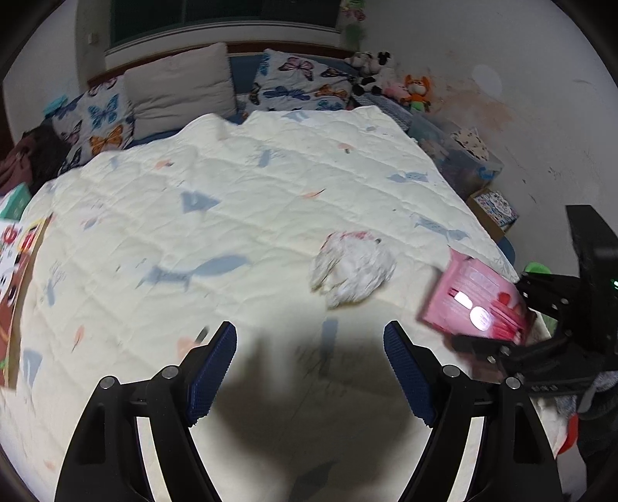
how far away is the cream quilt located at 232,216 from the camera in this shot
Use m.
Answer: It's about 0.226 meters away.
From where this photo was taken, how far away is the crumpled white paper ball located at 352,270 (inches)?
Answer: It's 6.3 inches away.
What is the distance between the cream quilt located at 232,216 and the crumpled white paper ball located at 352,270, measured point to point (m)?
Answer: It's about 0.135 meters.
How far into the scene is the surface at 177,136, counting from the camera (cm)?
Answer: The surface at 177,136 sits about 31.2 centimeters away.
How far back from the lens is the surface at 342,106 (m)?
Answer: The depth is 1.172 meters.
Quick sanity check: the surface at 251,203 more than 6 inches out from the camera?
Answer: yes
